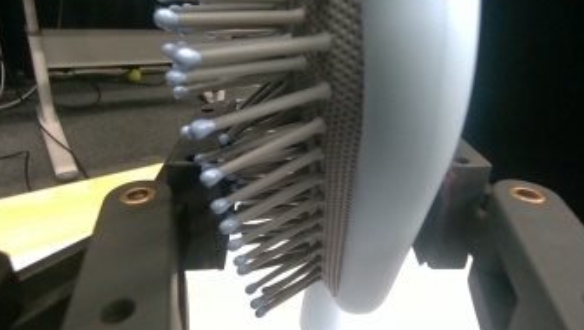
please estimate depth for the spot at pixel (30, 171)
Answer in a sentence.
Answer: From the viewpoint of this photo, the spot at pixel (30, 171) is 1.29 m away.
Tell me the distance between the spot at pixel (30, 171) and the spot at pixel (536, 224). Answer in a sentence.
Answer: The spot at pixel (30, 171) and the spot at pixel (536, 224) are 1.54 m apart.
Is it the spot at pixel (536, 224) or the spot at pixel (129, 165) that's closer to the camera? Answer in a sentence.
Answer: The nearer to the camera, of the spot at pixel (536, 224) and the spot at pixel (129, 165), is the spot at pixel (536, 224).
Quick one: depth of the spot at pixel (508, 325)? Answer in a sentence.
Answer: From the look of it, the spot at pixel (508, 325) is 0.07 m from the camera.
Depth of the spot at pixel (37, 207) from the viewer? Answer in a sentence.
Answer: In this image, the depth of the spot at pixel (37, 207) is roughly 0.38 m.
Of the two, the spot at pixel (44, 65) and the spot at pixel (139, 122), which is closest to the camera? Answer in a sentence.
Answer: Of the spot at pixel (44, 65) and the spot at pixel (139, 122), the shallower in depth is the spot at pixel (44, 65).
